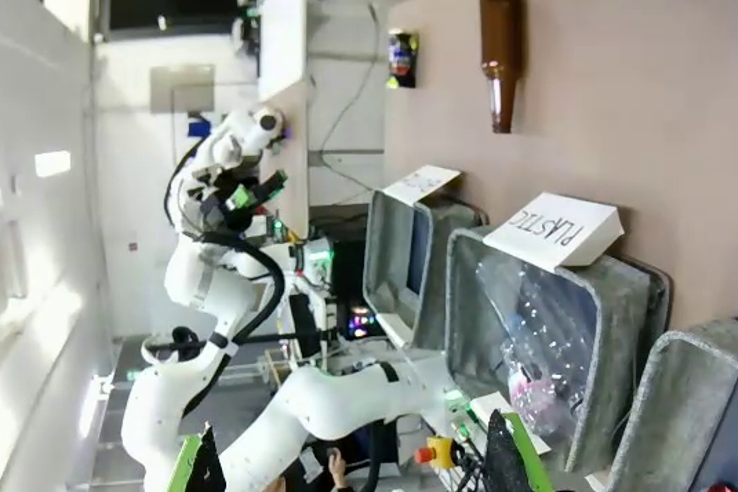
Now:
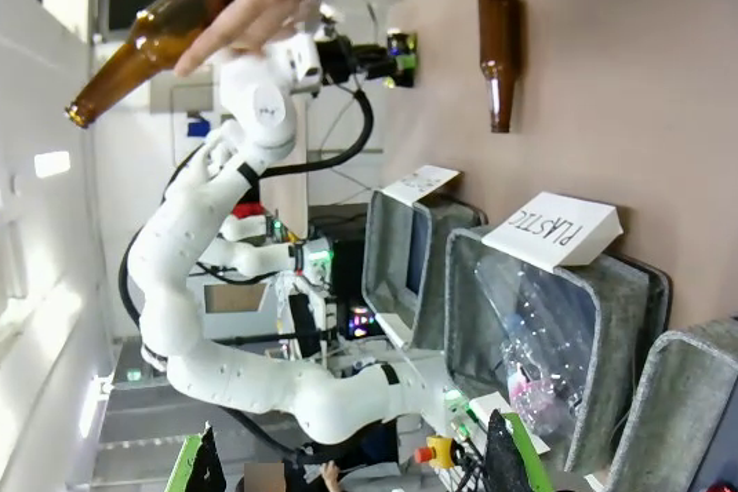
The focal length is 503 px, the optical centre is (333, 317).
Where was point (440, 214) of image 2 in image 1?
[441, 214]
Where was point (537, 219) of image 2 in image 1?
[538, 220]
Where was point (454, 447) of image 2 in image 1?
[454, 447]
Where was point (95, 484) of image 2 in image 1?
[95, 484]
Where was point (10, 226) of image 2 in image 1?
[10, 226]
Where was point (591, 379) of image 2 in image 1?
[591, 379]
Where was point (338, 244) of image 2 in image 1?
[339, 244]
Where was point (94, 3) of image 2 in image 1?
[95, 3]
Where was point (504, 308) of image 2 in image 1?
[505, 308]
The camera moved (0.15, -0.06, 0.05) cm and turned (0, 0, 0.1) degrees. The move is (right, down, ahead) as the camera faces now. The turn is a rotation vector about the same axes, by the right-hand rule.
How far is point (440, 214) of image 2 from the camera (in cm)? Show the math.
In image 1: (441, 214)
Lens distortion: small
Without the rotation = (441, 214) rotated by (0, 0, -0.1) degrees = (441, 214)
Parallax in x = 441 − 440 = 1 px, too small to triangulate
Depth by eye ≈ 69.2 cm
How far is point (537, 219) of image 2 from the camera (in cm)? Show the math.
In image 1: (538, 220)
Lens distortion: too large to triangulate
Depth by eye ≈ 50.5 cm
